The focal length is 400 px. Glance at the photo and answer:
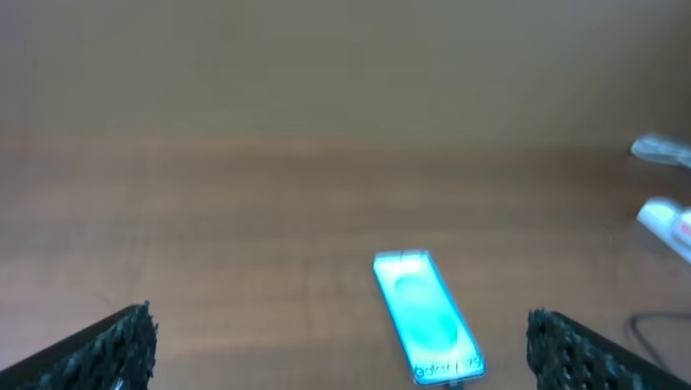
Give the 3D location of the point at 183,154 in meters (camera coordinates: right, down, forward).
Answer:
(-0.238, -0.060, 0.590)

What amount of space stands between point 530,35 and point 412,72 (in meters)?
0.203

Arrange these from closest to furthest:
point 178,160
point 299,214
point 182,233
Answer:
point 182,233, point 299,214, point 178,160

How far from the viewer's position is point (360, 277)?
437 millimetres

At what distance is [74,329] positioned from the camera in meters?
0.344

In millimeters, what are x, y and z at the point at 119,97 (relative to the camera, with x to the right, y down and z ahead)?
(-327, -141, 575)

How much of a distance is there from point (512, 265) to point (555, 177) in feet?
0.925

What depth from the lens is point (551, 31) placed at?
2.101ft

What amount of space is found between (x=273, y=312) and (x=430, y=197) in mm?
297

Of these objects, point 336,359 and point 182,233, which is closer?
point 336,359

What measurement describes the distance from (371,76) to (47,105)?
18.57 inches

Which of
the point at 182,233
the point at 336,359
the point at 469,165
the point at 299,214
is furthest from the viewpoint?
the point at 469,165

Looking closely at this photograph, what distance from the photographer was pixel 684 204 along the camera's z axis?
67.7 cm

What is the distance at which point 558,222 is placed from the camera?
1.901 ft

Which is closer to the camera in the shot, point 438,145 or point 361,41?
point 361,41

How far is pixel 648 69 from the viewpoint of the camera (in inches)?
28.48

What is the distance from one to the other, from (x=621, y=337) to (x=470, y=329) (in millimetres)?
167

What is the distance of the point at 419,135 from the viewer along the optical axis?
0.715 m

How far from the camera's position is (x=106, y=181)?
0.512 metres

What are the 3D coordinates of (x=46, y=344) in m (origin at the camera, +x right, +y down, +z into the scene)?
(-0.245, 0.122, 0.329)

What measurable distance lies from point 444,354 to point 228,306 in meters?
0.206

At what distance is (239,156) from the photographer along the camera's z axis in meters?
0.605

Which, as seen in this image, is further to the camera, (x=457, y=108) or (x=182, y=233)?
(x=457, y=108)
